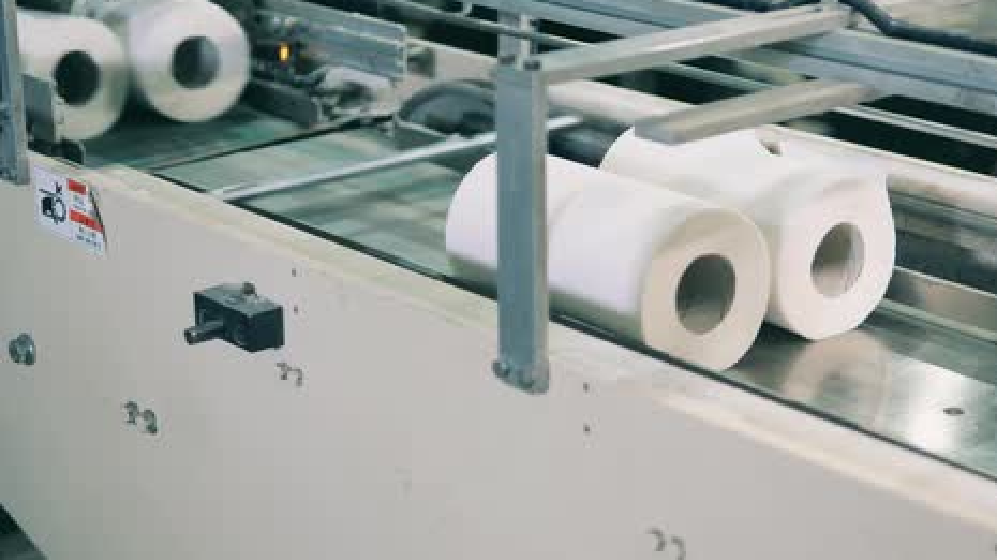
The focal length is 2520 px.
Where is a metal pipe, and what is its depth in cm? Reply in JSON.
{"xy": [704, 78], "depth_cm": 177.9}
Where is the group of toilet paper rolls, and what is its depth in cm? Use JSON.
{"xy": [700, 243], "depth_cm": 151.7}
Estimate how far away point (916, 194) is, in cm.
173.7
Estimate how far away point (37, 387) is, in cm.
188.1
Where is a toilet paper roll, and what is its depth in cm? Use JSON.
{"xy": [631, 258], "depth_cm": 149.1}
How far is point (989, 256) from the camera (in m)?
1.676
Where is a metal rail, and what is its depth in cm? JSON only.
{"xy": [376, 164], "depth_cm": 192.6}
